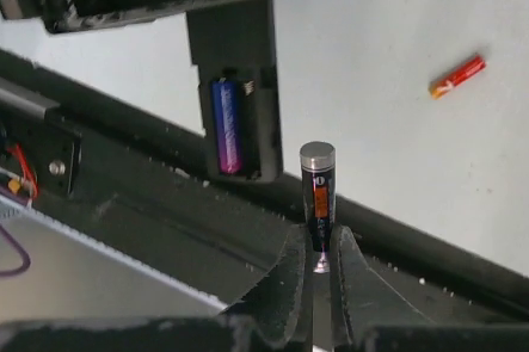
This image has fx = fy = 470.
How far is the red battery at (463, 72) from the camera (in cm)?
31.8
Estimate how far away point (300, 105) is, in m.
0.381
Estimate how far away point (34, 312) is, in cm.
56.0
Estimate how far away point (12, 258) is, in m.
0.535
